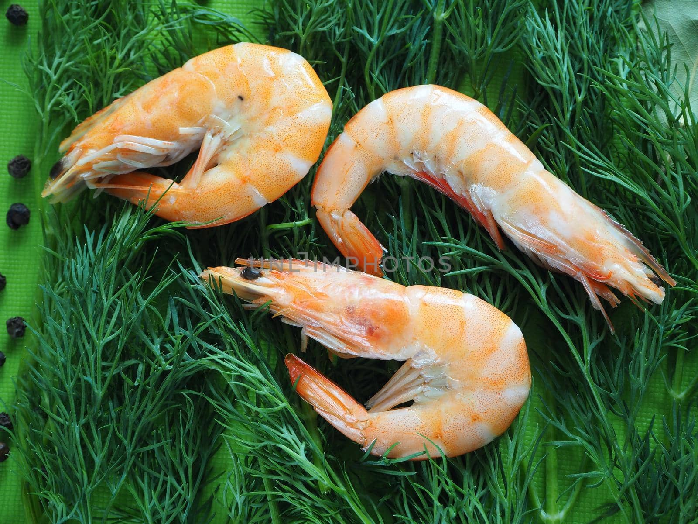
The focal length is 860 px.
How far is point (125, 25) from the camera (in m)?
0.19
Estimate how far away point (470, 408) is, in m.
0.17
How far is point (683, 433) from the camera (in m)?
0.17
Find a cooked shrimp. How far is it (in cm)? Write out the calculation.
Position in the image: (477, 186)
Opposite edges: (340, 136), (675, 284)
Size in the image = √((675 - 340)² + (284 - 136)²) = 366 px
Physical size ≈ 7.6 cm
Depth = focal length · physical size / size in the image = 860 · 7.6 / 366 = 17.9 cm
